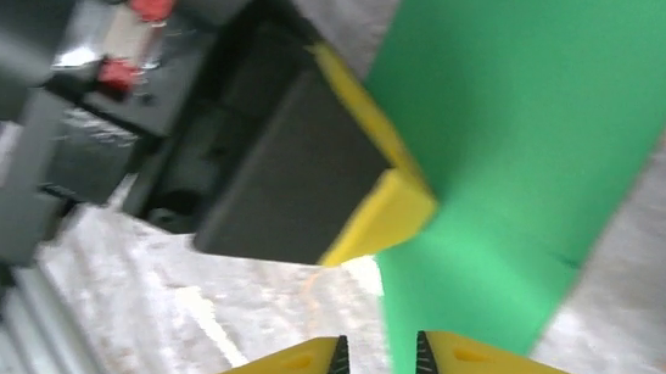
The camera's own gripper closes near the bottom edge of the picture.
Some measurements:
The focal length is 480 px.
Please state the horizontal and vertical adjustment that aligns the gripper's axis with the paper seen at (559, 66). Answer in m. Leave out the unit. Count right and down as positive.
[0.053, -0.041]
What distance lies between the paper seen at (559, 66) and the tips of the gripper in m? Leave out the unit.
0.098
